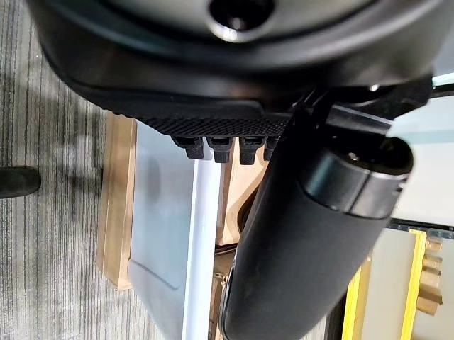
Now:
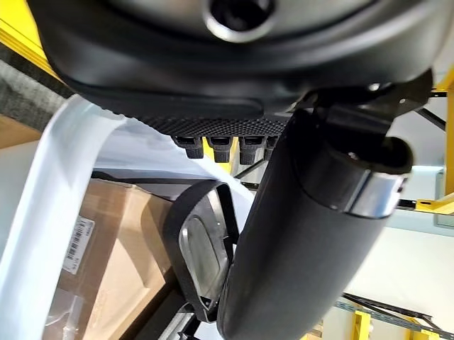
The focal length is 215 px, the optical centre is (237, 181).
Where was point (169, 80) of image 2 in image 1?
on the gripper
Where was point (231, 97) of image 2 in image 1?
on the gripper
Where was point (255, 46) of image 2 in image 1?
on the gripper
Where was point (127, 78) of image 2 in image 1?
on the gripper
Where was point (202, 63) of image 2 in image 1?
on the gripper
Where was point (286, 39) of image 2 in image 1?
on the gripper
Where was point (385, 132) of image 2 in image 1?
on the gripper
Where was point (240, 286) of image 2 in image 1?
on the gripper
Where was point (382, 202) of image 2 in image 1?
on the gripper
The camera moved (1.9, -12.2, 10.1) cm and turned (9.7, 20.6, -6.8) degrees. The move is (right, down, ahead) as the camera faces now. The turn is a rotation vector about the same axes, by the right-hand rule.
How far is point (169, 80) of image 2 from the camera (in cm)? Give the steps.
Same point in image 1: it moves with the camera, so can't triangulate
Depth by eye: about 5.2 cm
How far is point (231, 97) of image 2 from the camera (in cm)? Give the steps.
Same point in image 1: it moves with the camera, so can't triangulate
Depth by eye: about 5.4 cm
